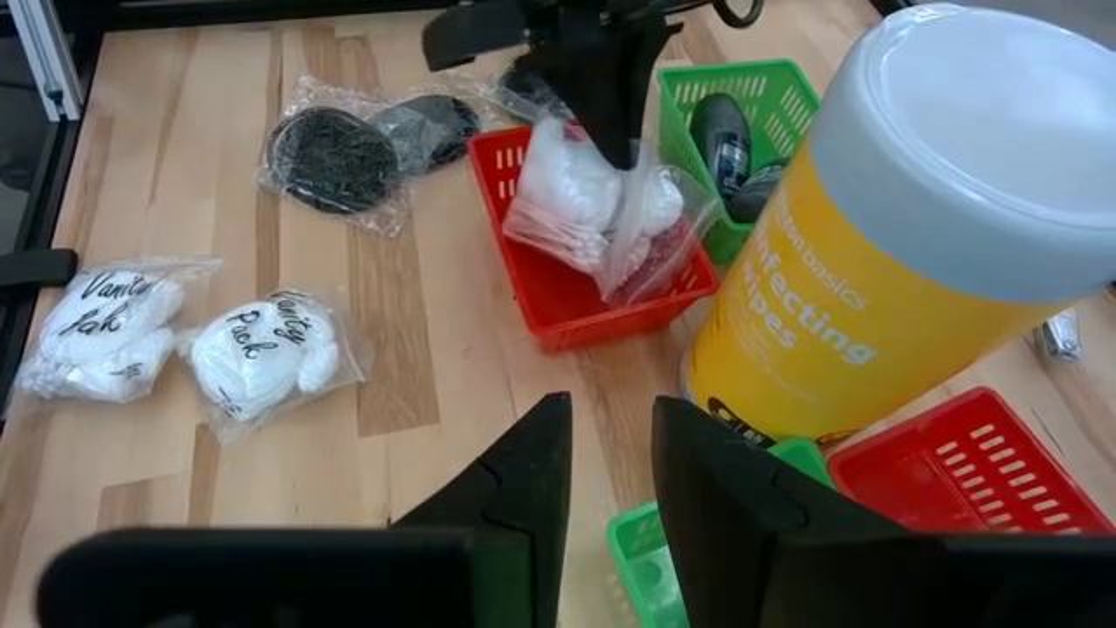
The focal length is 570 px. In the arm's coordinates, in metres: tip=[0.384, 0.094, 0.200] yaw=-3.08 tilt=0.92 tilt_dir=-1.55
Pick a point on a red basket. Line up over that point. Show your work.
Red basket: pixel (583, 330)
Where the gripper would land: (556, 572)
Offset right in the picture ≈ 0.011 m
Offset up in the picture ≈ 0.119 m
Picture right, in the arm's axes = (cos(yaw), sin(yaw)) = (cos(-3.08), sin(-3.08)) = (-0.998, -0.062)
Picture up, in the arm's axes = (-sin(yaw), cos(yaw)) = (0.062, -0.998)
Move = offset right · picture right + offset up · picture up = 0.011 · (-0.998, -0.062) + 0.119 · (0.062, -0.998) = (-0.004, -0.119) m
New position = tip + move = (0.384, 0.094) + (-0.004, -0.119) = (0.380, -0.025) m
Length of the move = √((-0.004)² + (-0.119)²) = 0.119 m
Lined up before moving (within 0.02 m)? 0.119 ≥ 0.02, so no
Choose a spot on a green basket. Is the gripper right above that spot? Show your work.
Green basket: pixel (764, 84)
Where the gripper would land: (556, 572)
Offset right in the picture ≈ 0.155 m
Offset up in the picture ≈ 0.343 m
Picture right, in the arm's axes = (cos(yaw), sin(yaw)) = (cos(-3.08), sin(-3.08)) = (-0.998, -0.062)
Picture up, in the arm's axes = (-sin(yaw), cos(yaw)) = (0.062, -0.998)
Move = offset right · picture right + offset up · picture up = 0.155 · (-0.998, -0.062) + 0.343 · (0.062, -0.998) = (-0.133, -0.352) m
New position = tip + move = (0.384, 0.094) + (-0.133, -0.352) = (0.251, -0.258) m
Length of the move = √((-0.133)² + (-0.352)²) = 0.376 m
Lined up (within 0.02 m)? 0.376 ≥ 0.02, so no
